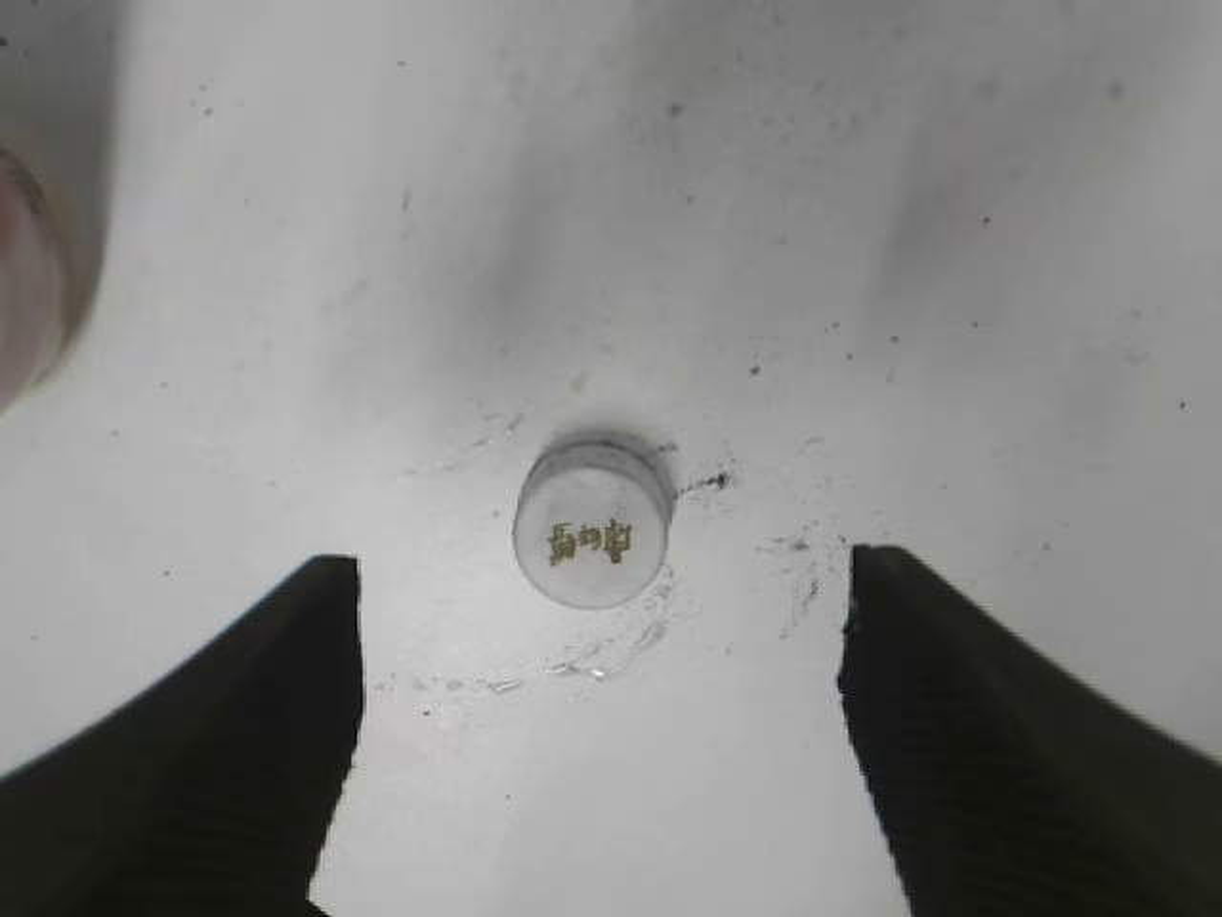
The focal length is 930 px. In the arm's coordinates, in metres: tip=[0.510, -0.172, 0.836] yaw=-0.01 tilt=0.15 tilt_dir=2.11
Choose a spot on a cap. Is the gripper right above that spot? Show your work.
Cap: pixel (594, 528)
Spot straight below the gripper: (622, 486)
Offset right in the picture ≈ -0.005 m
Offset up in the picture ≈ -0.008 m
Picture right, in the arm's axes = (cos(yaw), sin(yaw)) = (cos(-0.01), sin(-0.01)) = (1.000, -0.010)
Picture up, in the arm's axes = (-sin(yaw), cos(yaw)) = (0.010, 1.000)
Move = offset right * picture right + offset up * picture up = -0.005 * (1.000, -0.010) + (-0.008) * (0.010, 1.000) = (-0.005, -0.008) m
New position = tip + move = (0.510, -0.172) + (-0.005, -0.008) = (0.505, -0.180) m
Distance to move = sqrt((-0.005)^2 + (-0.008)^2) = 0.009 m
Lined up (within 0.02 m)? 0.009 < 0.02, so yes
